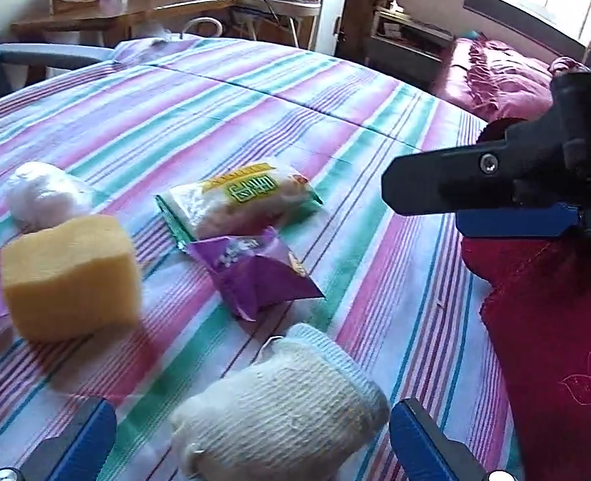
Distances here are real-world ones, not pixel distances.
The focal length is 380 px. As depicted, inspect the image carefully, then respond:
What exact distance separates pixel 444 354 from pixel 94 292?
18.5 centimetres

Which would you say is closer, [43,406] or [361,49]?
[43,406]

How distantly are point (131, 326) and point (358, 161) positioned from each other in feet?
0.81

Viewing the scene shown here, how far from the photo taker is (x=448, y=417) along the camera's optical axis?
0.17 metres

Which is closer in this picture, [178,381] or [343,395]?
[343,395]

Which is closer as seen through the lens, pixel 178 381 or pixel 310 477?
pixel 310 477

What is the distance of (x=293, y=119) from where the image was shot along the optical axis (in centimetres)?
38.7

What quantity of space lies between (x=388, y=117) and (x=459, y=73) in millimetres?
905

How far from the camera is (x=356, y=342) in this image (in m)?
0.19

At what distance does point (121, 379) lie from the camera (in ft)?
0.50

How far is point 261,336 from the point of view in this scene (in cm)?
18.6

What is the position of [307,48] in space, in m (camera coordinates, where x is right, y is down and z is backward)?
(0.091, -1.090, -1.926)

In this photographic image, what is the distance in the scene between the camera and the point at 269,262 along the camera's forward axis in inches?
7.28

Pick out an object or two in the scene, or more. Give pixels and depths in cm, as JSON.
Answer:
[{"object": "rolled white sock", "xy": [279, 429], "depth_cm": 11.1}]

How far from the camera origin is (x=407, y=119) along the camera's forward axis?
0.46 metres

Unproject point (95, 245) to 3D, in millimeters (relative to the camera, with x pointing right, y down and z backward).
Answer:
(-85, 0, -144)

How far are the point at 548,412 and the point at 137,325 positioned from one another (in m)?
0.21

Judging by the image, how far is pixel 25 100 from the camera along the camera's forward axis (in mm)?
354
